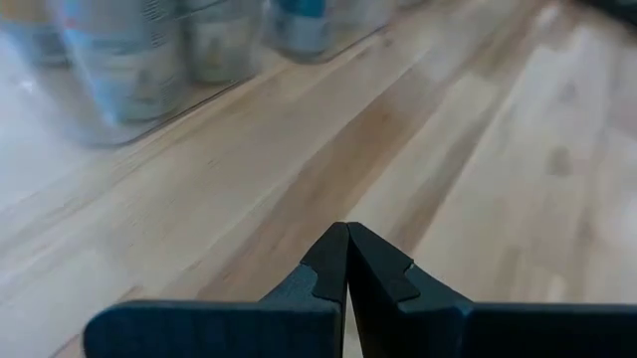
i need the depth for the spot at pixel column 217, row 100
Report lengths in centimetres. 23.1 cm
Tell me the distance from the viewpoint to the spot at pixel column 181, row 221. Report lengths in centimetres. 17.5 cm
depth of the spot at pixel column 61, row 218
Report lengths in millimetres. 163 mm
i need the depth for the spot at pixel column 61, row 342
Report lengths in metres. 0.135 m
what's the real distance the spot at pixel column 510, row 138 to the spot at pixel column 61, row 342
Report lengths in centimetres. 32.2 cm
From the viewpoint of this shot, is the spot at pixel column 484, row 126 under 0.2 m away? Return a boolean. false
